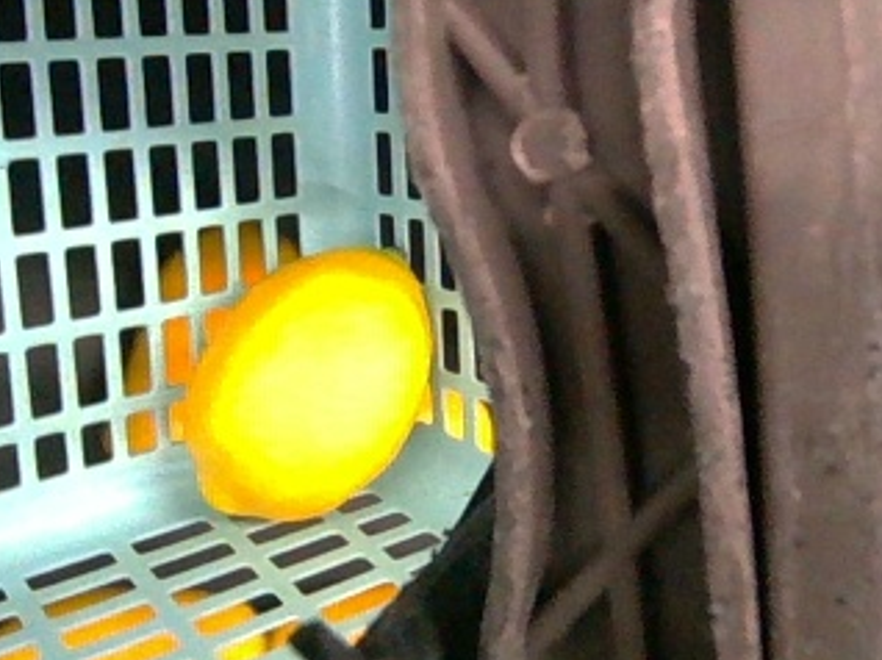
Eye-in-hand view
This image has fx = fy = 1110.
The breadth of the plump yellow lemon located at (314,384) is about 8 centimetres.
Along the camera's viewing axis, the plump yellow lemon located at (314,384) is 32 centimetres out.
